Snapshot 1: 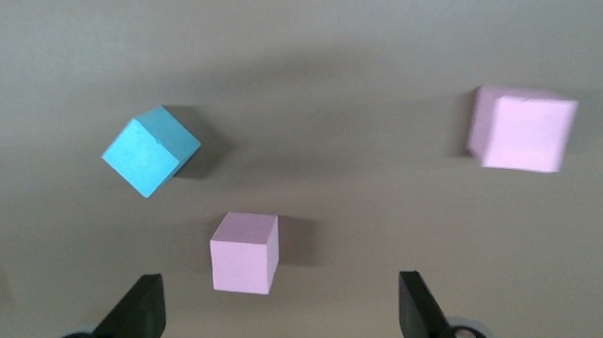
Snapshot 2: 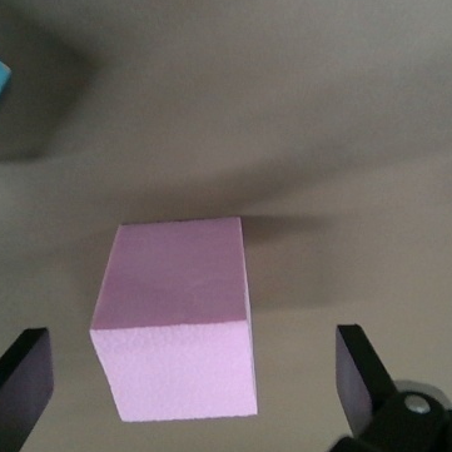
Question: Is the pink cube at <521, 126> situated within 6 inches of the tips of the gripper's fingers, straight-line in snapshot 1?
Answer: No.

